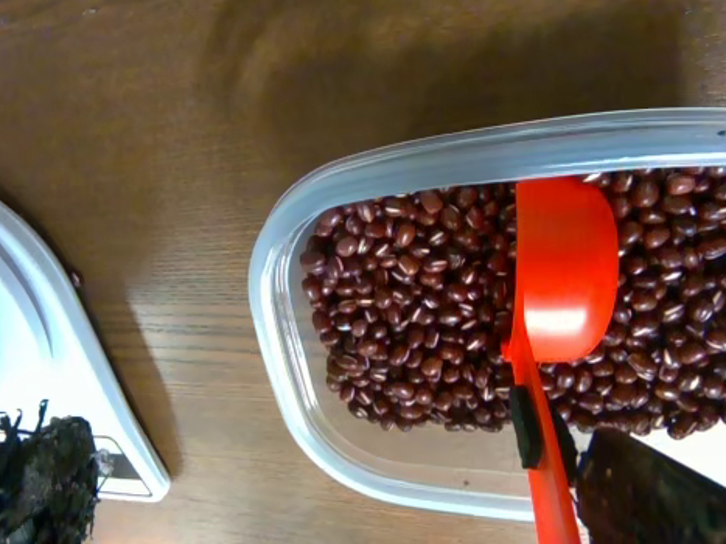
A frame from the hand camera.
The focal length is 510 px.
1. A box must be placed so both the reddish-brown beans located at column 395, row 310 and the red scoop located at column 560, row 280 are to its right in the image. Which one should it sit just beside, the red scoop located at column 560, row 280 or the reddish-brown beans located at column 395, row 310?
the reddish-brown beans
2. Suppose the red scoop located at column 560, row 280 is pushed on its right side, camera view. Does it slide toward the reddish-brown beans located at column 395, row 310?
yes
3. To centre the scale located at column 70, row 358 by trimming the frame, which side should I trim, left or right?
right
